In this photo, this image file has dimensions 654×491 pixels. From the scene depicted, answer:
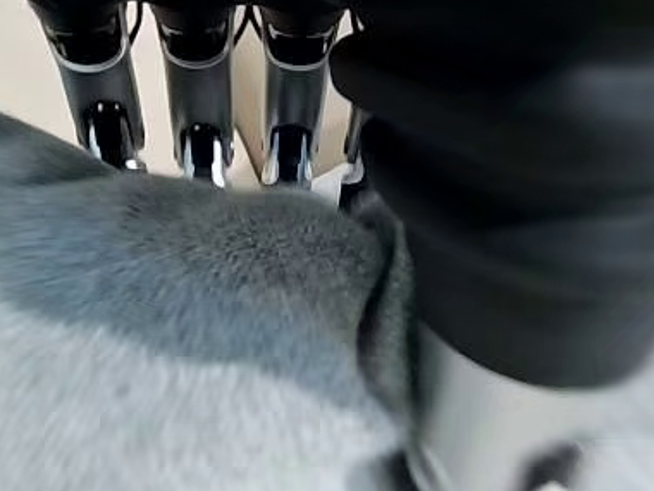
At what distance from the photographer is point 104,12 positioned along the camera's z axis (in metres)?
0.099

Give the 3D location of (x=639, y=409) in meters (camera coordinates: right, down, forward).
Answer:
(0.078, 0.041, 0.143)

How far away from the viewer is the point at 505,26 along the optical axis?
53 mm

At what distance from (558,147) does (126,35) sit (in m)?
0.098

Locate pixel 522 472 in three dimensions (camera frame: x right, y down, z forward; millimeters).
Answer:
(34, 40, 99)

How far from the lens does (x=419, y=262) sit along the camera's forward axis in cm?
7.7

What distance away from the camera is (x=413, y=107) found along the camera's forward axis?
0.062m

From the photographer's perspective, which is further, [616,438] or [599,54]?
[616,438]

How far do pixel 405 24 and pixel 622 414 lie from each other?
0.124 meters

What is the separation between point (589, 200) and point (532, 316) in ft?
0.061

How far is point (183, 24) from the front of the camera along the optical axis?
11.6 centimetres

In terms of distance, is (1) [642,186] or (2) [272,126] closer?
(1) [642,186]

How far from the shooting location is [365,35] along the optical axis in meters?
0.065

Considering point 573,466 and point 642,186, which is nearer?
point 642,186

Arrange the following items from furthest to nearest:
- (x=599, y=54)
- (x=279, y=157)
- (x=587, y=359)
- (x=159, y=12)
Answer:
(x=279, y=157)
(x=159, y=12)
(x=587, y=359)
(x=599, y=54)

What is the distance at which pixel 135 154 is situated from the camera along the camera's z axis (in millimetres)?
132

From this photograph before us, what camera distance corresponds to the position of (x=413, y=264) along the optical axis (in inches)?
3.18

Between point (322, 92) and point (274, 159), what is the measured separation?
0.026m

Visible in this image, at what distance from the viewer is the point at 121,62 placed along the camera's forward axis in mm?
118

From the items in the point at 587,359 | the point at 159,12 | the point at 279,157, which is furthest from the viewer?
the point at 279,157

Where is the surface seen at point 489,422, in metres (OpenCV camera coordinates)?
(0.026, 0.029, 0.091)

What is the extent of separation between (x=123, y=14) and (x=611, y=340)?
0.112 metres

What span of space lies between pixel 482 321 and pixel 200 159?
0.311 feet
